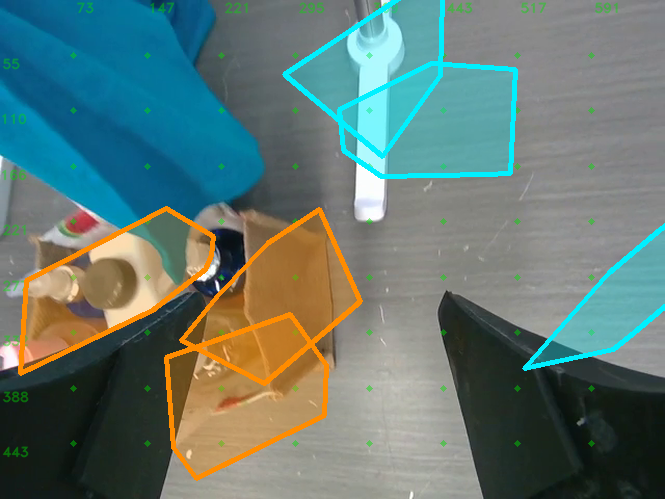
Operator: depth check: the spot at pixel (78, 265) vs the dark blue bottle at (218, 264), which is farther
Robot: spot at pixel (78, 265)
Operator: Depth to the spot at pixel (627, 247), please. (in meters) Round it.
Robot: 0.36
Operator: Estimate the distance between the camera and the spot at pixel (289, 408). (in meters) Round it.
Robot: 0.42
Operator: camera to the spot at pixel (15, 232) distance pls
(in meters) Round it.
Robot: 0.53
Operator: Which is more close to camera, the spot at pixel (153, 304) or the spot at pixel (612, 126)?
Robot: spot at pixel (153, 304)
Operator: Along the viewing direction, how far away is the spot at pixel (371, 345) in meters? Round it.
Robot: 0.41
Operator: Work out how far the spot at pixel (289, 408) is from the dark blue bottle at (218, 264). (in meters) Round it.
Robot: 0.20
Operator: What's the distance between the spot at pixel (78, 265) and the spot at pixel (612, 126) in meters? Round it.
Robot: 0.49
